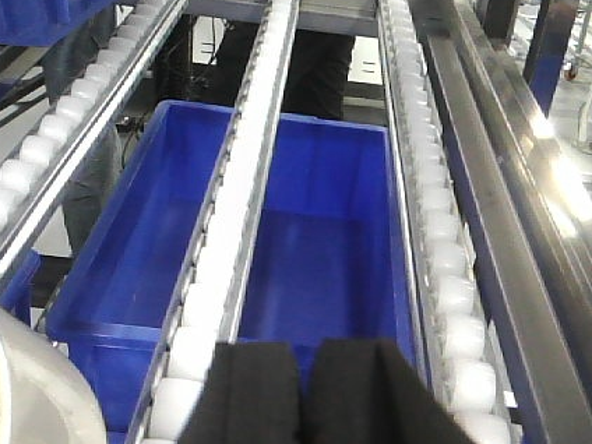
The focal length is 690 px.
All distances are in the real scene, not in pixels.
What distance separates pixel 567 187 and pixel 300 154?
0.587 metres

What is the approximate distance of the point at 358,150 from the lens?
3.487 ft

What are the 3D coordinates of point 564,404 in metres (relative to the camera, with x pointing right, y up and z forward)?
(0.143, -0.097, 0.373)

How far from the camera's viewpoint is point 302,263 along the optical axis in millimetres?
1018

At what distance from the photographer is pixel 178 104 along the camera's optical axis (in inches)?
40.29

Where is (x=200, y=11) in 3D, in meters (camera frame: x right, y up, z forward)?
(-0.135, 0.298, 0.974)

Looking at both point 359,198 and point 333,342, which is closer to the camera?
point 333,342

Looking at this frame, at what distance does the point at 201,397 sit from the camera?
10.0 cm

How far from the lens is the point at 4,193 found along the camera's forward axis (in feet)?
1.517

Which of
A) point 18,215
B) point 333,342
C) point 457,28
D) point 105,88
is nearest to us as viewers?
point 333,342

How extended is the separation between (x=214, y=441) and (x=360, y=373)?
0.084ft

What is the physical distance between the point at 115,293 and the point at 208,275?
1.506ft

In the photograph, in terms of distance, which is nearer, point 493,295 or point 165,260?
point 493,295

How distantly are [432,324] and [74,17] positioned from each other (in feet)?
1.392

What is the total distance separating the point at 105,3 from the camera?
67.0 cm

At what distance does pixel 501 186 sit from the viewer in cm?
55.9

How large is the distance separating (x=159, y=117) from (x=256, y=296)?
300 millimetres

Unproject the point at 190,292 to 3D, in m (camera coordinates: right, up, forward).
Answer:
(-0.061, -0.041, 0.403)

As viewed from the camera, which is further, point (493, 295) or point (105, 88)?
point (105, 88)

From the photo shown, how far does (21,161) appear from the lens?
1.643ft

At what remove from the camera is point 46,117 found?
559 millimetres

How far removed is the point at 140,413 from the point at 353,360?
0.259 meters

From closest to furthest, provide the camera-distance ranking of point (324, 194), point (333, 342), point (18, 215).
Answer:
point (333, 342) < point (18, 215) < point (324, 194)
